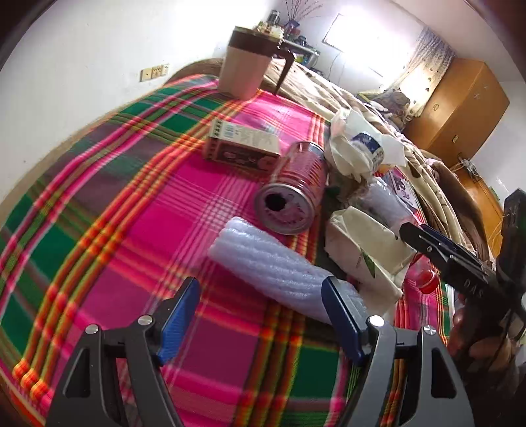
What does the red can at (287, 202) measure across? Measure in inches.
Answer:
1.6 inches.
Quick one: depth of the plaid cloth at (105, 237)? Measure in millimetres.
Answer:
111 millimetres.
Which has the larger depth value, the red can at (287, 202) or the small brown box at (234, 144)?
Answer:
The small brown box.
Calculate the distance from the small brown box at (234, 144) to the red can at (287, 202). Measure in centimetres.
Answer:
7.5 centimetres.
